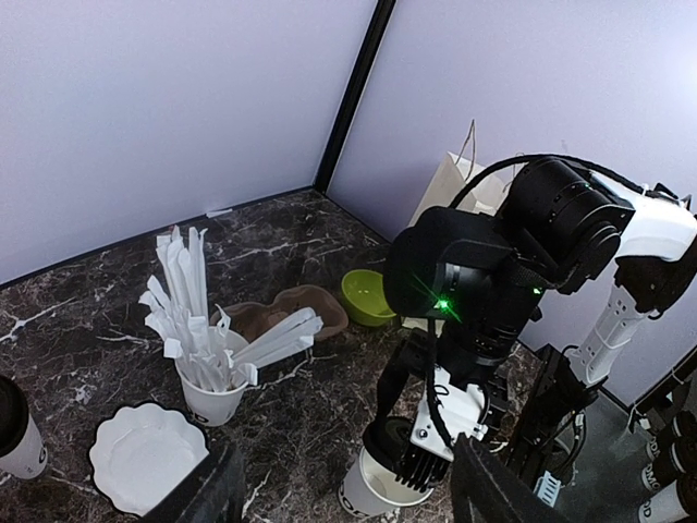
What's the hand-relative offset to the scalloped bowl located at (146, 449)? 22.5cm to the left, then 25.1cm down, then 17.2cm forward
